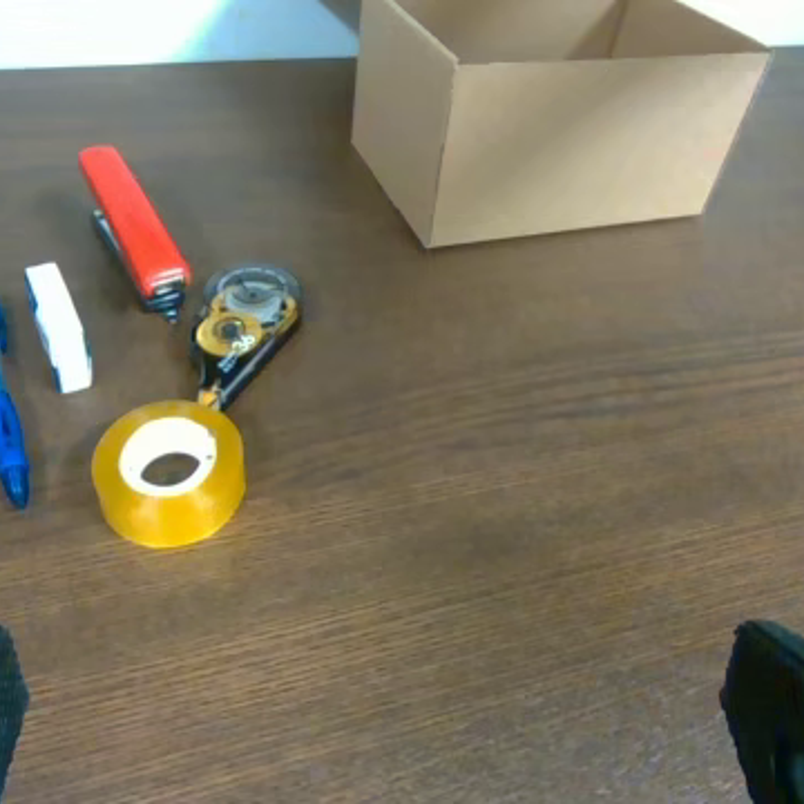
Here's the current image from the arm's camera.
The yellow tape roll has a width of 5 cm.
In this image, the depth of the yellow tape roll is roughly 27 cm.
